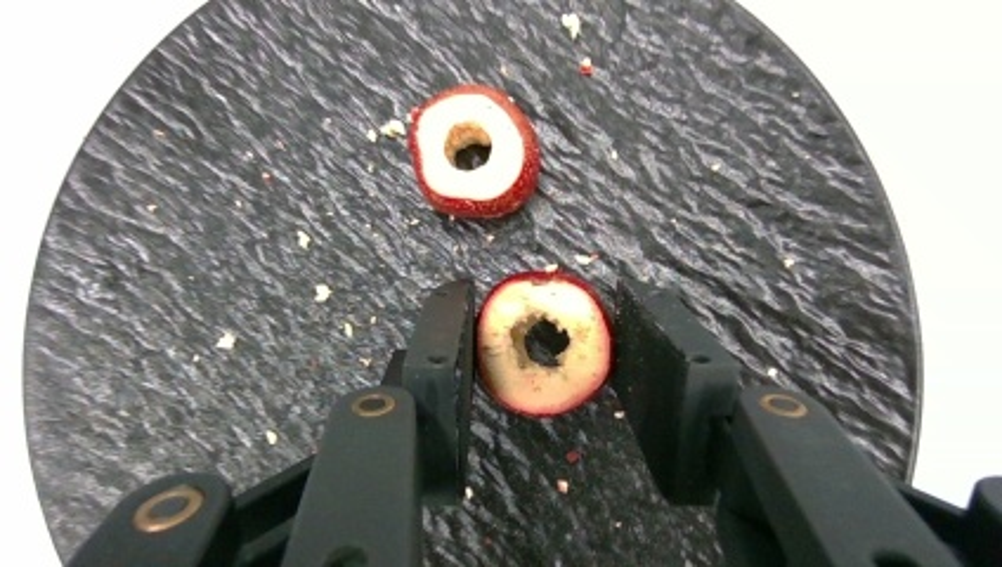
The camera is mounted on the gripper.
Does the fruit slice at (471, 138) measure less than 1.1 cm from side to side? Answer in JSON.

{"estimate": false}

